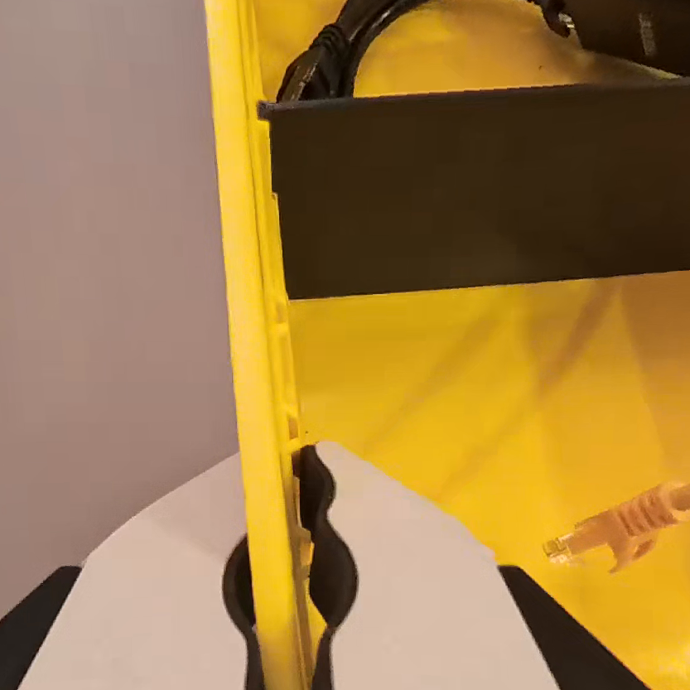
Question: Check which of the black divider located at [616, 176] and the yellow bin located at [228, 57] is farther from the camera.
Answer: black divider

Question: Which is farther away in this picture, point [155, 498] or point [424, 289]?
Answer: point [424, 289]

Question: Find the depth of point [475, 455]. (Unit: millimetres)
Answer: 199

Question: Which is nearest the camera out of point [644, 373] and point [599, 115]?
Answer: point [599, 115]

